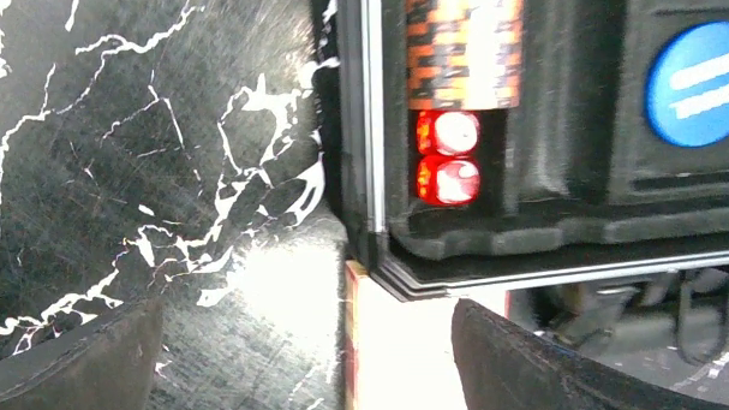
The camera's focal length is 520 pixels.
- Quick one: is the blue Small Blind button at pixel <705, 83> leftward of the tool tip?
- no
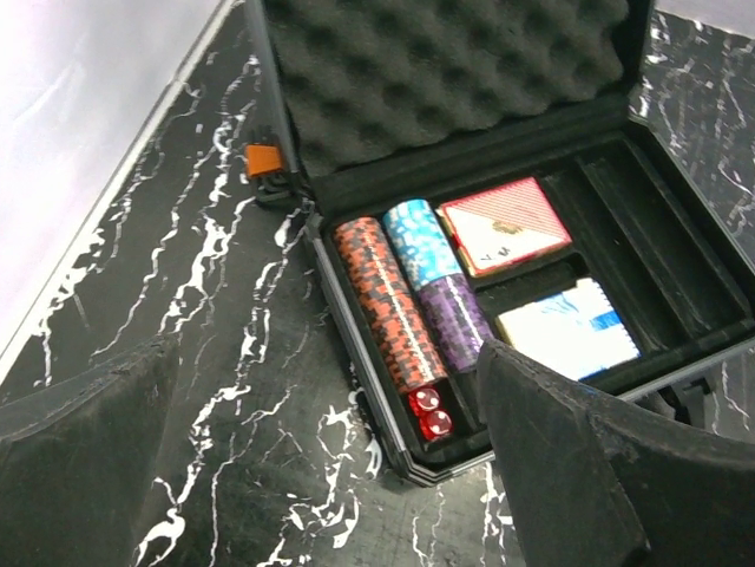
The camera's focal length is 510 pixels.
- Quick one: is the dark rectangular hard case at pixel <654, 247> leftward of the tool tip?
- no
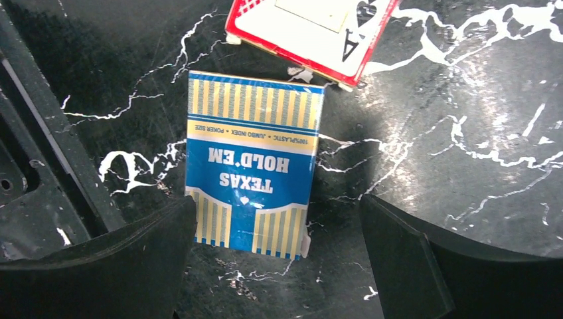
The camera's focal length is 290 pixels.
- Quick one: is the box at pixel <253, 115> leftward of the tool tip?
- yes
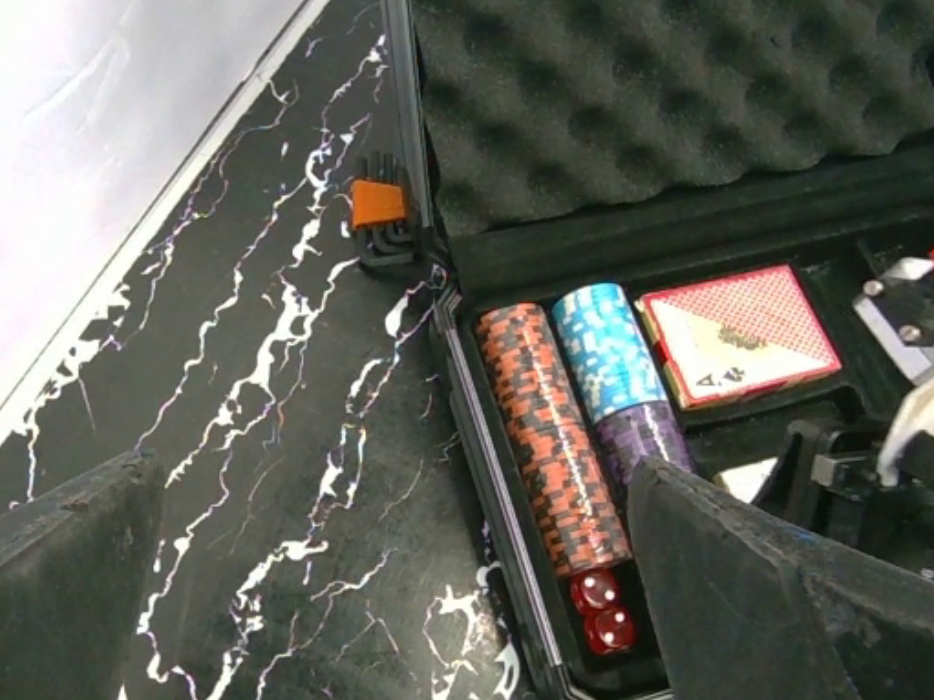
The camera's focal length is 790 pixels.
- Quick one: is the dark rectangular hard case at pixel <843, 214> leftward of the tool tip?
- no
